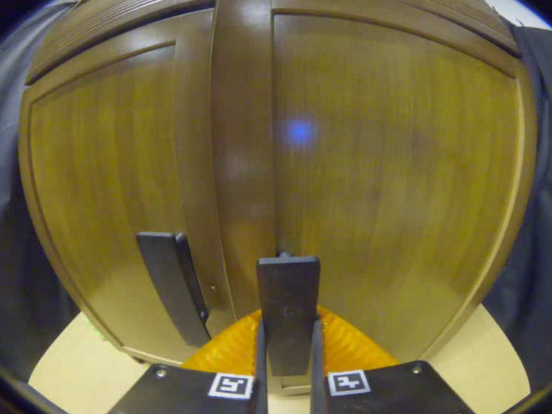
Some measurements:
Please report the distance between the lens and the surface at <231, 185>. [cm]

12.7 centimetres

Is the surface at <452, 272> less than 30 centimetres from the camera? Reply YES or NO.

YES

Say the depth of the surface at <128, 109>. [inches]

4.5 inches

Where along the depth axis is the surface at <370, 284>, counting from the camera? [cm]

16.7 centimetres

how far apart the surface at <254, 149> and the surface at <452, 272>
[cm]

19.5 centimetres

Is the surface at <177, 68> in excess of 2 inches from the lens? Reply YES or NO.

YES

